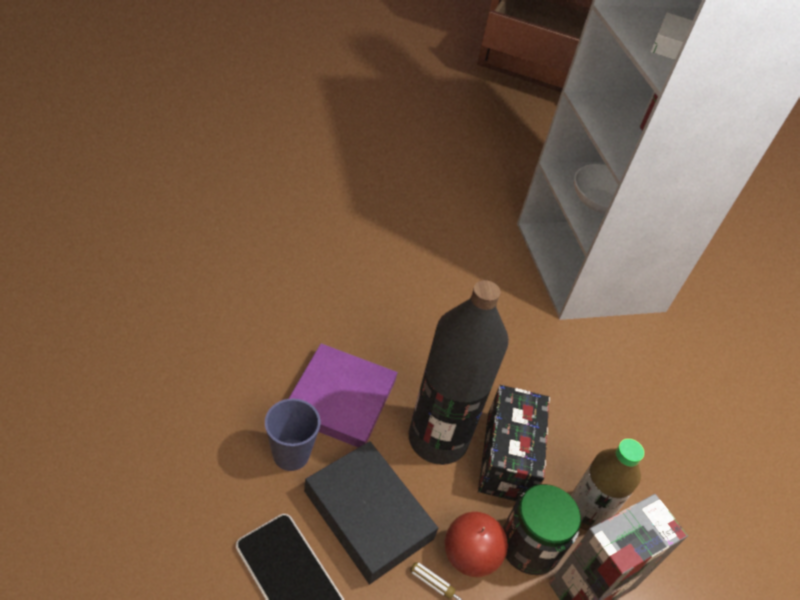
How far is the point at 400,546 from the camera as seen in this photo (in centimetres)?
88.1

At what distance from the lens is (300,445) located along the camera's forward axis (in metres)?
0.905

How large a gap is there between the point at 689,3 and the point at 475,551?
33.15 inches

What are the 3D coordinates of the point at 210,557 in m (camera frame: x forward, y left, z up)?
(0.878, 0.229, -0.312)

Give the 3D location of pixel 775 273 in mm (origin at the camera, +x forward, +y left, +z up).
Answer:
(1375, -712, 50)

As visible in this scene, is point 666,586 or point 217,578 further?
point 666,586

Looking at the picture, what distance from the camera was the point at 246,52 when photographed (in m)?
1.643

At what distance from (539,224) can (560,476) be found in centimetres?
52.6

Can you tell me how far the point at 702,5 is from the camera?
818mm

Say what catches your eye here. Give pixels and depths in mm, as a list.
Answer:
- box (619,553): 780 mm

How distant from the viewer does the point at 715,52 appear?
2.848ft

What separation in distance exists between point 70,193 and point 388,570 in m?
0.849

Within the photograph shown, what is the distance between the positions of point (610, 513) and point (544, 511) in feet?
0.375

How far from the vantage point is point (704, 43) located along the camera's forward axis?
85.5 centimetres

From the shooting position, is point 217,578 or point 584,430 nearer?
point 217,578

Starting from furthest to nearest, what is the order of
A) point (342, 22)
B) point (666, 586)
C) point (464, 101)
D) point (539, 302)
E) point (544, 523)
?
1. point (342, 22)
2. point (464, 101)
3. point (539, 302)
4. point (666, 586)
5. point (544, 523)

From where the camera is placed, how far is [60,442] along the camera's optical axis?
95.2 centimetres

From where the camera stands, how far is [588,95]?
1154 mm
